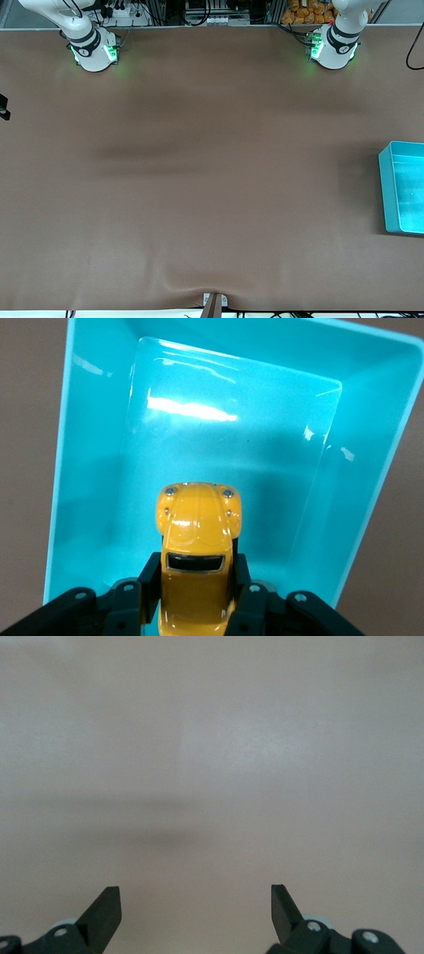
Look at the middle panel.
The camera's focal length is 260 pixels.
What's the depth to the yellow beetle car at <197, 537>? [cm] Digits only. 13.5
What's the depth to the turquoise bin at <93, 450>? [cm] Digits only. 22.5
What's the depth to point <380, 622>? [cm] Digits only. 32.3
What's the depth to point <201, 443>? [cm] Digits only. 28.5
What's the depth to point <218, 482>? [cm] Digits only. 29.4
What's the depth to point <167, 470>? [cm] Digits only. 29.3
